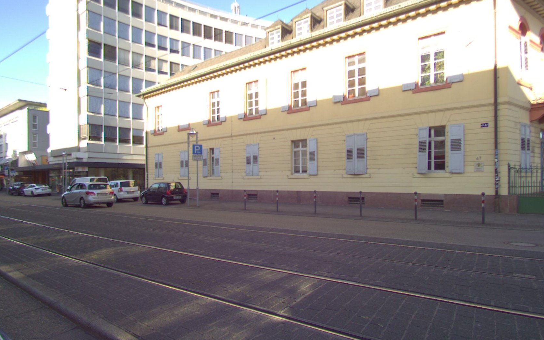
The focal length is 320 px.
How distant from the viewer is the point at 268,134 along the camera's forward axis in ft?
66.2

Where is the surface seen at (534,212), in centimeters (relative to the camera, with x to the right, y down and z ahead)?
(993, 156, 1273)

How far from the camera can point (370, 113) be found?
16.4 metres

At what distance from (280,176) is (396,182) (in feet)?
22.0

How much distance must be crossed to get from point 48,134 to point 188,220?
50611 millimetres

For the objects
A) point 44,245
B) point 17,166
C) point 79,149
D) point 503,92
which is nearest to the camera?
point 44,245

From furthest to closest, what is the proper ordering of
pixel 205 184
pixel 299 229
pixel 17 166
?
1. pixel 17 166
2. pixel 205 184
3. pixel 299 229

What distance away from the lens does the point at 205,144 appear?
23.7 metres

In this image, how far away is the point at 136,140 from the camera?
1816 inches

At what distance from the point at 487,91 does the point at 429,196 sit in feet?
15.4

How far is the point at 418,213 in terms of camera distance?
1340cm

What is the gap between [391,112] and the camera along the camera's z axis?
15.7 m

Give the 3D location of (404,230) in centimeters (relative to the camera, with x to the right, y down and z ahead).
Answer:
(381, 169, 951)

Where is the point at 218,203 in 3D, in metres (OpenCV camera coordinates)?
(-3.49, 2.13, 20.74)

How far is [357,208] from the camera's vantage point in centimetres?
1577

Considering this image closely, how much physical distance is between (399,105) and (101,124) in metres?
34.5

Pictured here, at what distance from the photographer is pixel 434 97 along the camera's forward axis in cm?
1473

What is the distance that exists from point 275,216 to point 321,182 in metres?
4.90

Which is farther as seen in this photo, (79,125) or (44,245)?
(79,125)

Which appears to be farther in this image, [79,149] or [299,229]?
[79,149]

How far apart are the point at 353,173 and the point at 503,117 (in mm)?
6443

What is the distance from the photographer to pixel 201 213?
15.6 metres

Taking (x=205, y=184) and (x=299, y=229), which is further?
(x=205, y=184)
